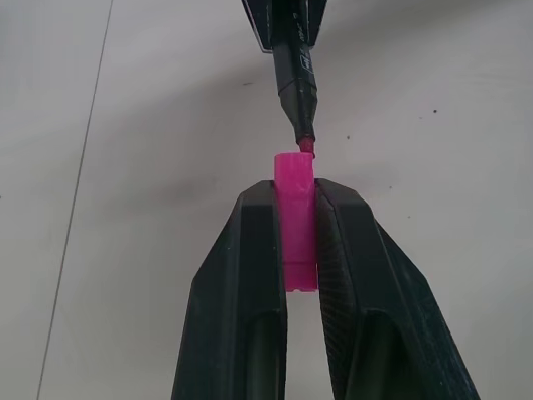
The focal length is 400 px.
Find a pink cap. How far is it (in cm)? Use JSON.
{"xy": [292, 167], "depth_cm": 9.4}
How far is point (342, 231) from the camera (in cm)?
7.1
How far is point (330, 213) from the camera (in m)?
0.08
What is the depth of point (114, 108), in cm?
28.7
